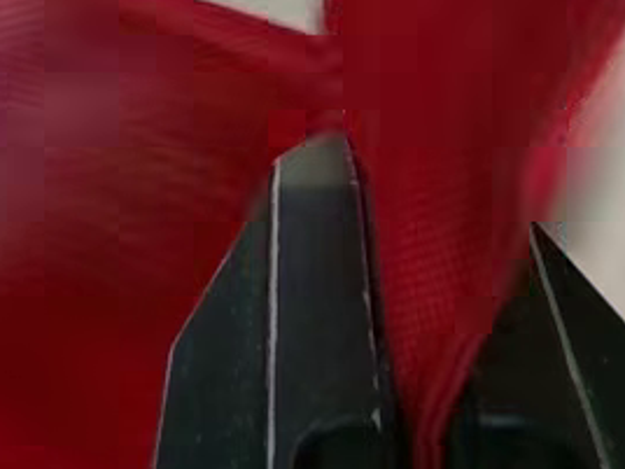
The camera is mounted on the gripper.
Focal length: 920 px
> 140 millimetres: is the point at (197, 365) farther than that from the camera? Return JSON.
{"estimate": false}
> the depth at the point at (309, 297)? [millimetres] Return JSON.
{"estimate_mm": 65}
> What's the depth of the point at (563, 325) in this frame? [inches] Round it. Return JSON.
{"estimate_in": 3}
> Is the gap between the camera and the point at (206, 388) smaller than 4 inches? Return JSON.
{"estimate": true}
